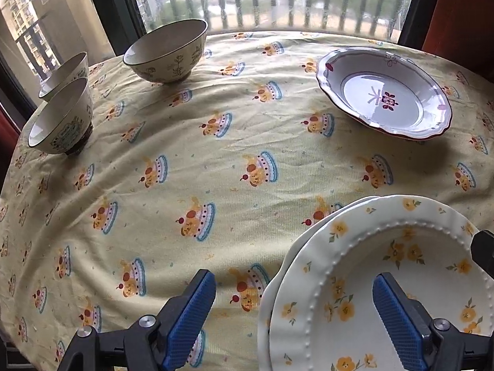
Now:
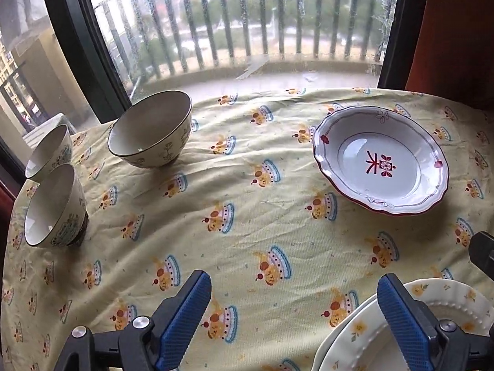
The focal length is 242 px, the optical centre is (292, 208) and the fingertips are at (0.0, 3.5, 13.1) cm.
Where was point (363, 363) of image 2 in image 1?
[340, 275]
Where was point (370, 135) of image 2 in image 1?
[376, 75]
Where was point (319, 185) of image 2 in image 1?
[318, 105]
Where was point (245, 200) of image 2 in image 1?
[244, 111]
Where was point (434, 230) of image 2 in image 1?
[433, 166]
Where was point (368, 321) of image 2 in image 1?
[350, 223]
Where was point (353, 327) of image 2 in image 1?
[332, 227]
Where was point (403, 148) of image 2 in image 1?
[408, 91]
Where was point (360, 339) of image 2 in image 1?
[339, 242]
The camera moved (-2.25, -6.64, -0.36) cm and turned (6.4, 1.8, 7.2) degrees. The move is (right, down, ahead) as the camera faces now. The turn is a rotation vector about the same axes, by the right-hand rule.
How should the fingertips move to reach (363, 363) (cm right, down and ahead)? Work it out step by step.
Same point in image 1: (340, 275)
Lens distortion: too large to triangulate
Estimated depth ≈ 16.5 cm
Right of the camera ≈ 5.9 cm
Down from the camera ≈ 12.9 cm
From the fingertips = (right, down, depth) - fingertips = (5.9, 12.9, 16.5) - (0.0, 3.5, 13.1) = (5.9, 9.4, 3.4) cm
Is that point where the fingertips would close? no
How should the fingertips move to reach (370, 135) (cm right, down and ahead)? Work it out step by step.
Same point in image 1: (376, 75)
Lens distortion: too large to triangulate
Estimated depth ≈ 32.3 cm
Right of the camera ≈ 11.1 cm
Down from the camera ≈ -10.4 cm
From the fingertips = (right, down, depth) - fingertips = (11.1, -10.4, 32.3) - (0.0, 3.5, 13.1) = (11.1, -13.9, 19.2) cm
Is that point where the fingertips would close? no
